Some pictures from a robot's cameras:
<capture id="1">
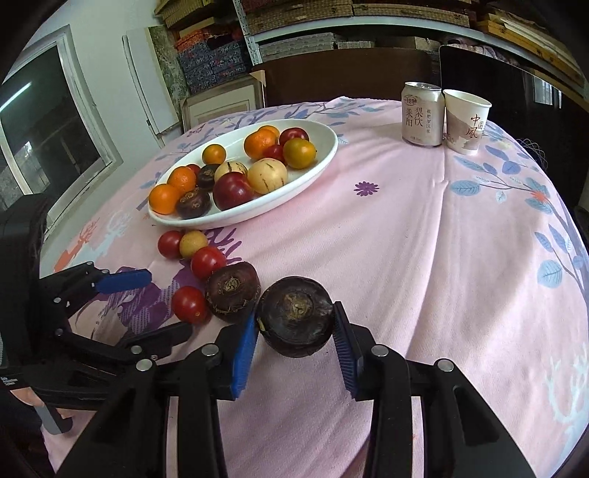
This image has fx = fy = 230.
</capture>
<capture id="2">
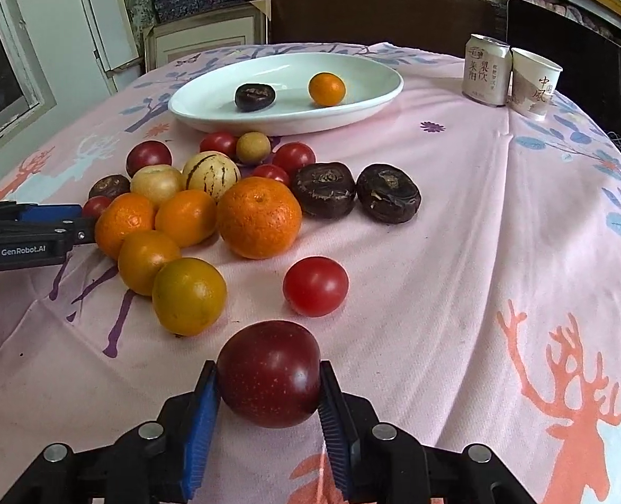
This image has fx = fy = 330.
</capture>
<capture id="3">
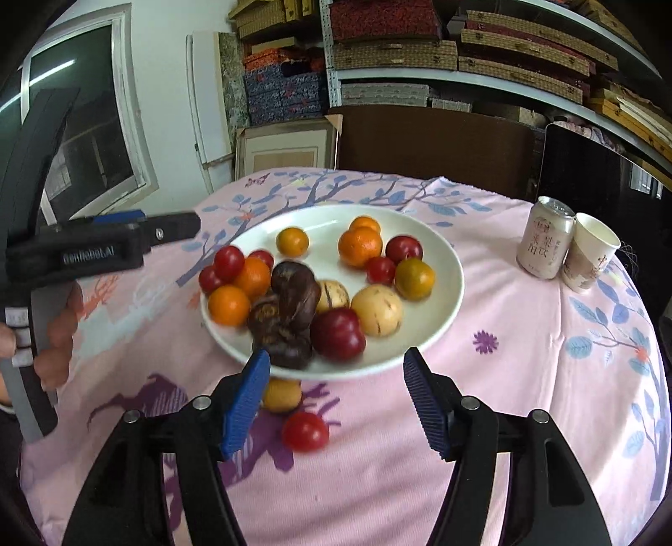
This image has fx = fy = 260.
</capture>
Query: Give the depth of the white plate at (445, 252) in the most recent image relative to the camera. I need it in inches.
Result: 9.9
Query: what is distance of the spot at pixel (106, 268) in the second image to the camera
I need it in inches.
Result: 7.6
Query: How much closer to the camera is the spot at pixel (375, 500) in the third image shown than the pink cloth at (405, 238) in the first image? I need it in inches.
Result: 2.0
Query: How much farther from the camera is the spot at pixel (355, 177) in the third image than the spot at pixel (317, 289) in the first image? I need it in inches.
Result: 15.3
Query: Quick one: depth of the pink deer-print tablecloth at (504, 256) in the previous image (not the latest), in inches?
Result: 7.0
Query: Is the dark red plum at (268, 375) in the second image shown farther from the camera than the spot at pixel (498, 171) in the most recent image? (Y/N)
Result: N
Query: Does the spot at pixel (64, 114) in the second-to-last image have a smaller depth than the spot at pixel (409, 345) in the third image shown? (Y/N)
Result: N
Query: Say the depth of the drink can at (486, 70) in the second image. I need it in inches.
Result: 12.7
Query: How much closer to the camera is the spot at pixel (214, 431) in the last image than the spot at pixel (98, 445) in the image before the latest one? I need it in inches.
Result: 1.8
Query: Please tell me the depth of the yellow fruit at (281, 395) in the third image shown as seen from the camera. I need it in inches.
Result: 6.4
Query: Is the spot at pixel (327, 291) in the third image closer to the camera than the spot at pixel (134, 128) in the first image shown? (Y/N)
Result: Y
